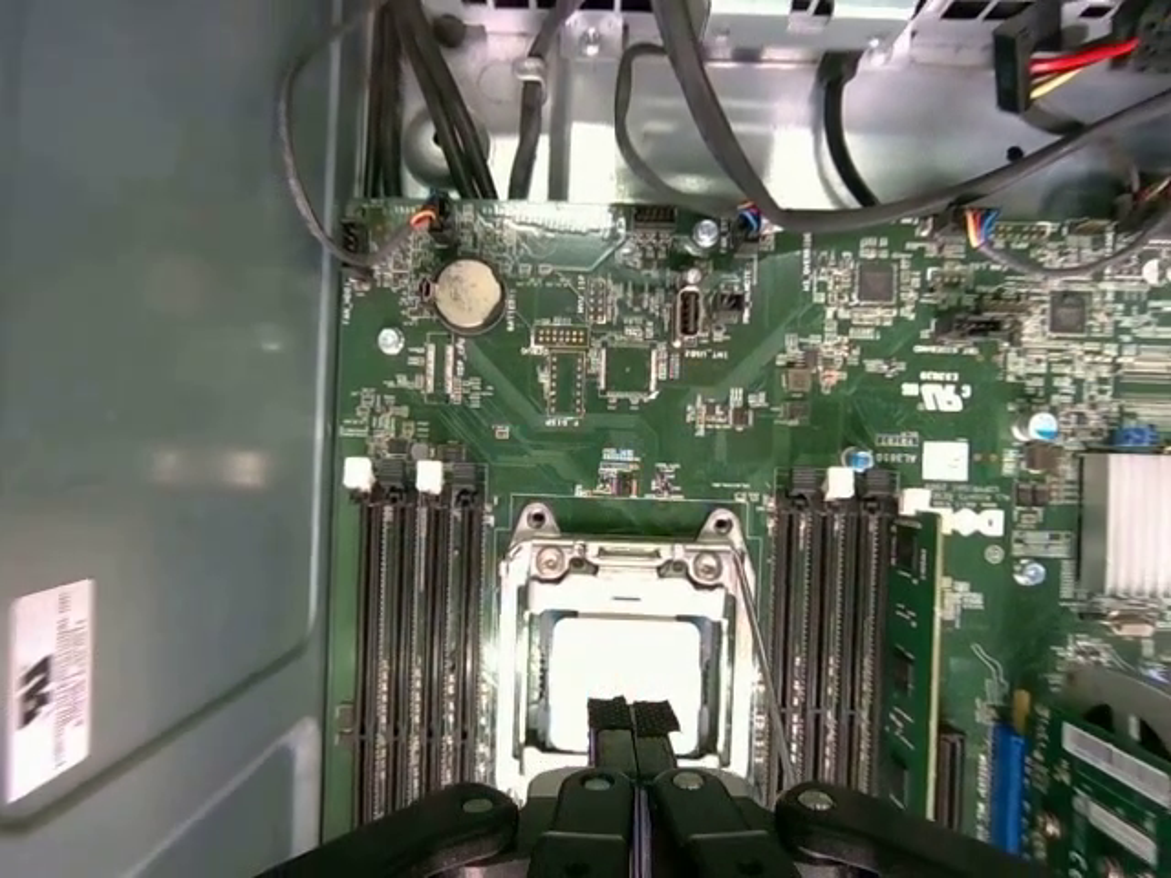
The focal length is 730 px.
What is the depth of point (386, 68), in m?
0.234
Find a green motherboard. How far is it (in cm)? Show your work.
Location: (632, 374)
Edges: (333, 518), (1078, 532)
Span in the image = sqrt((1078 - 333)^2 + (532 - 518)^2) = 745 px
Physical span: about 22.5 cm
Distance = focal length * physical span / span in the image = 730 * 22.5 / 745 = 22.0 cm
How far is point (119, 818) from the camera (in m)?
0.129
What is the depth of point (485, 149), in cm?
23.6
